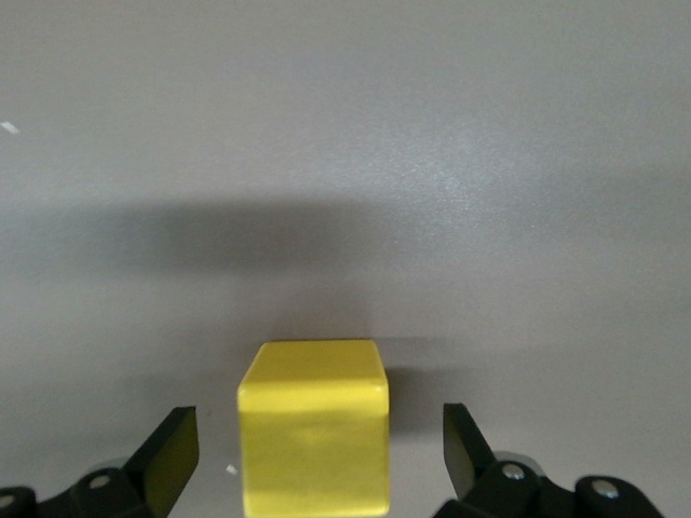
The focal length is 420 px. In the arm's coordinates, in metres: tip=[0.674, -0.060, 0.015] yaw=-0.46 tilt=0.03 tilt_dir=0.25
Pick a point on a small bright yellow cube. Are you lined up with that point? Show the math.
Small bright yellow cube: at (314, 436)
Spot straight below the gripper: (320, 412)
Error right in the picture ≈ -0.001 m
Error up in the picture ≈ 0.004 m
Picture right, in the arm's axes = (cos(yaw), sin(yaw)) = (cos(-0.46), sin(-0.46)) = (0.896, -0.444)
Picture up, in the arm's axes = (-sin(yaw), cos(yaw)) = (0.444, 0.896)
Move = error right × picture right + error up × picture up = -0.001 × (0.896, -0.444) + 0.004 × (0.444, 0.896) = (0.001, 0.004) m
New position = tip + move = (0.674, -0.060) + (0.001, 0.004) = (0.675, -0.056) m
Length of the move = √(0.001² + 0.004²) = 0.004 m
Lined up (within 0.02 m)? 0.004 < 0.02, so yes
